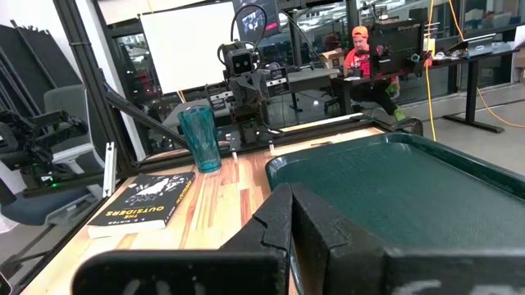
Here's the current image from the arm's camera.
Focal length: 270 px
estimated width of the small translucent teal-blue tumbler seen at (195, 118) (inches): 2.9
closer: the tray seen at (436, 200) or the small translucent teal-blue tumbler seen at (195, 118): tray
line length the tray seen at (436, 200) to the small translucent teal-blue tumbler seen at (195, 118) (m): 0.499
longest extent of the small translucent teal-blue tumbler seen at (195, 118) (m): 0.169
